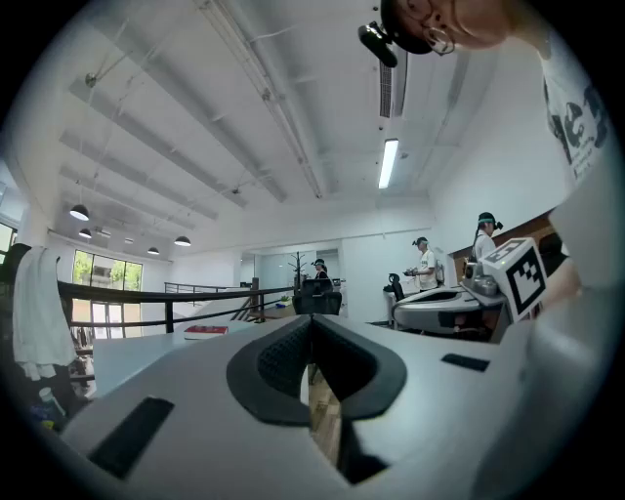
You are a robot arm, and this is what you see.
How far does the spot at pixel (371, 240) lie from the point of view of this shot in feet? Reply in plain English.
The camera is 12.0 feet from the spot at pixel (371, 240).
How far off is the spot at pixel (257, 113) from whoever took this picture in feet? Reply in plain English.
I'd say 6.1 feet.
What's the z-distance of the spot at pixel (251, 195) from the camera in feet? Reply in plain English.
14.1 feet, roughly.
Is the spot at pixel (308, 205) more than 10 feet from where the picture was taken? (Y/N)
Y
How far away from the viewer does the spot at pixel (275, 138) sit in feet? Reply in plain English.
7.9 feet or so.
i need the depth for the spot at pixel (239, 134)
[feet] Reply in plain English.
That's 7.3 feet.
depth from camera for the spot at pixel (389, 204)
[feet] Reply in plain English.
Close to 12.1 feet.
